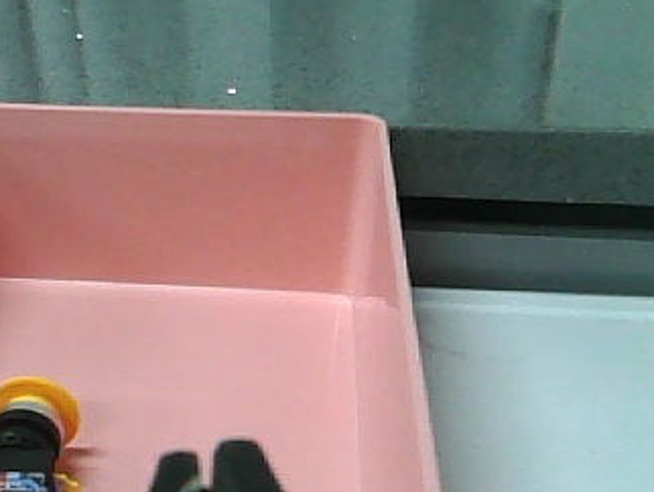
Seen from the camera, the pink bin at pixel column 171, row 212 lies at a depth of 523 mm.
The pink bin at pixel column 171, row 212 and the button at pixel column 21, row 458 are 196 mm apart.
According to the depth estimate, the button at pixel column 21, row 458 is 355 mm from the camera.
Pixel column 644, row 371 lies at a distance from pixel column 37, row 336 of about 294 mm.
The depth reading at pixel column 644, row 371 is 501 mm.
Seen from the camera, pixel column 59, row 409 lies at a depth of 392 mm.
